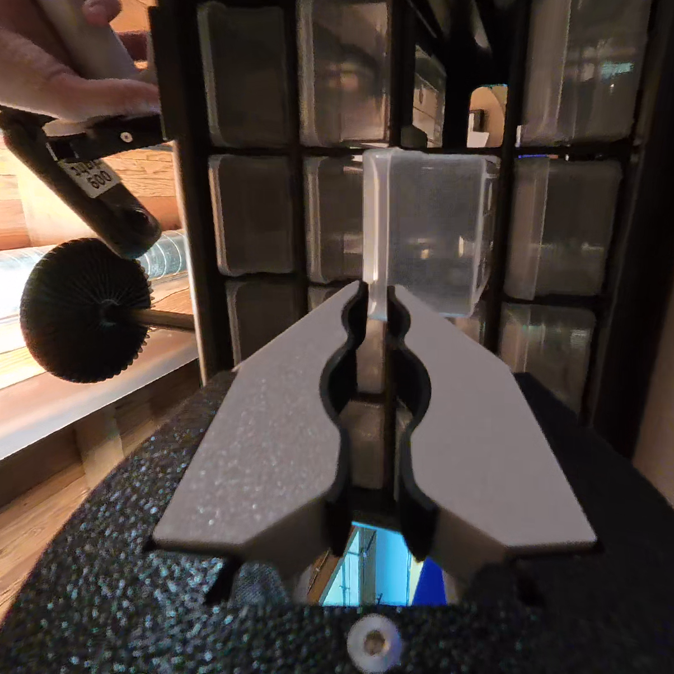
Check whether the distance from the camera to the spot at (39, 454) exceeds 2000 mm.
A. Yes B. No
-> A.
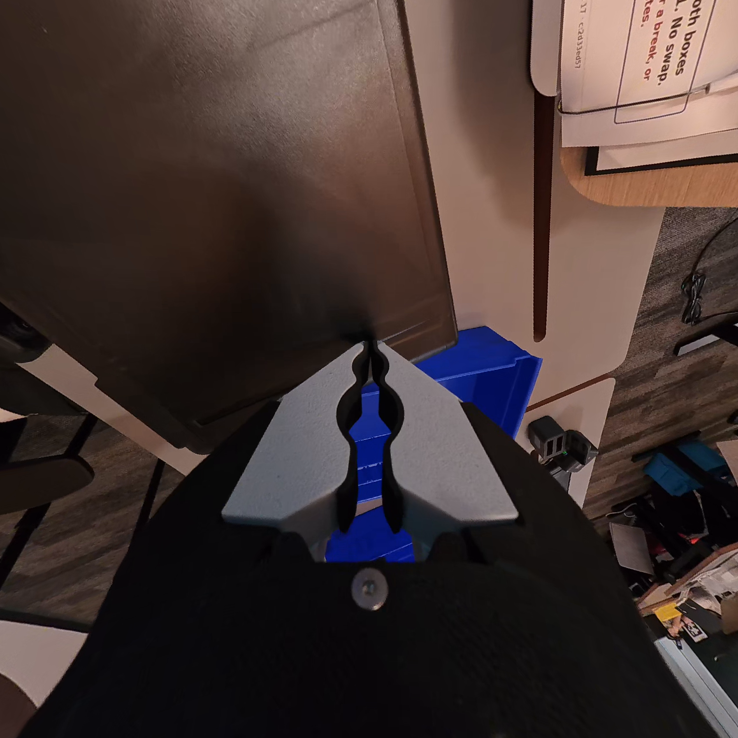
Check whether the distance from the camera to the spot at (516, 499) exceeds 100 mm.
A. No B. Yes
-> A.
